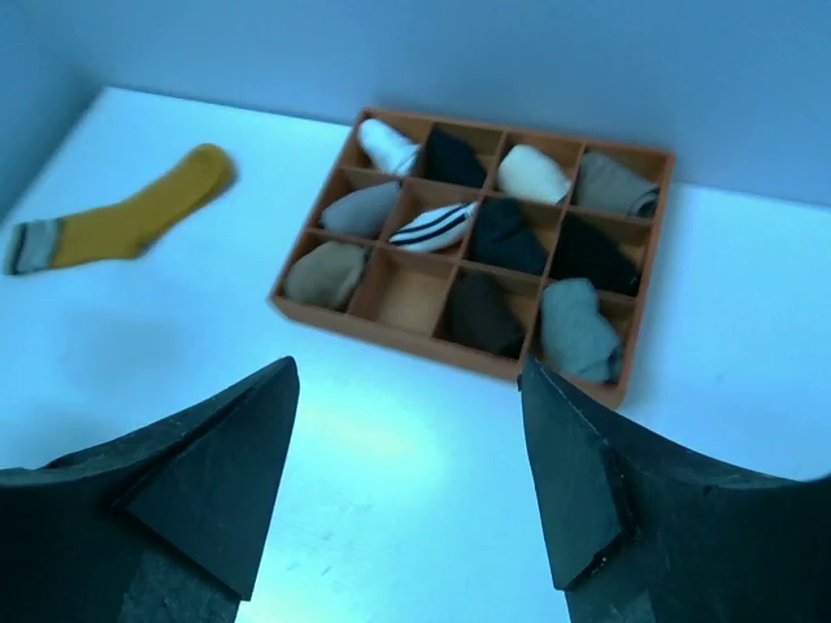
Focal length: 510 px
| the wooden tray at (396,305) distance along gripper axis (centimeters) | 26.4 |
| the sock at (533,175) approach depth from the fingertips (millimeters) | 357 |
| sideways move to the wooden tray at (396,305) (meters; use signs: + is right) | -0.028 |
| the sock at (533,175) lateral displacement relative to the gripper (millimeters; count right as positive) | 111 |
